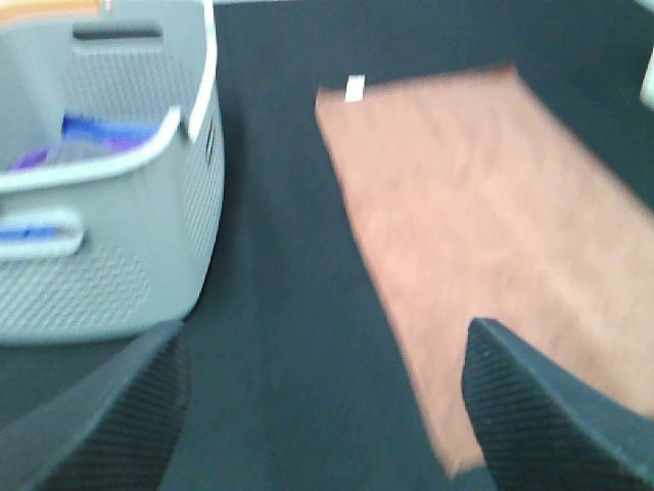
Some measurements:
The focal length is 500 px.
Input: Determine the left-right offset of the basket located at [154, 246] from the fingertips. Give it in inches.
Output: left by 4.9 inches
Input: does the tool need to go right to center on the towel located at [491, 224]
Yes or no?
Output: yes
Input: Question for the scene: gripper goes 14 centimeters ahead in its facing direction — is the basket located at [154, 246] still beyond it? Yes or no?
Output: yes
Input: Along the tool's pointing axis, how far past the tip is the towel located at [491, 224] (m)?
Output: 0.392 meters
